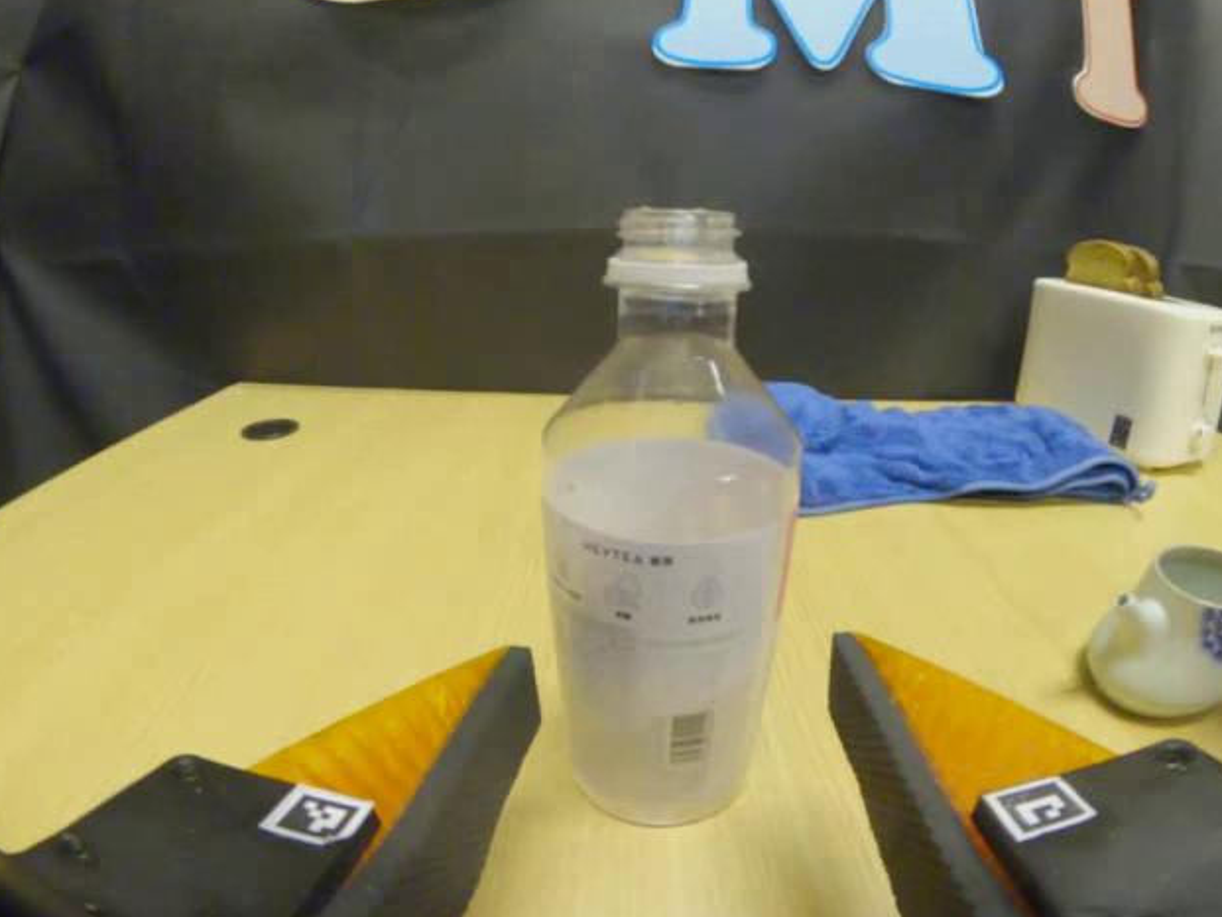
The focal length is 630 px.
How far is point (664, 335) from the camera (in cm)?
13.5
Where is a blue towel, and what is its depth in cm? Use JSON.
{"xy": [1012, 451], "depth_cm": 45.1}
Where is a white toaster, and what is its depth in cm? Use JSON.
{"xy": [1126, 353], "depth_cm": 46.6}
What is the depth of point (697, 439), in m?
0.130
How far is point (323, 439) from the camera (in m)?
0.506
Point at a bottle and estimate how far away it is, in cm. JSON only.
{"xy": [672, 441], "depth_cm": 12.9}
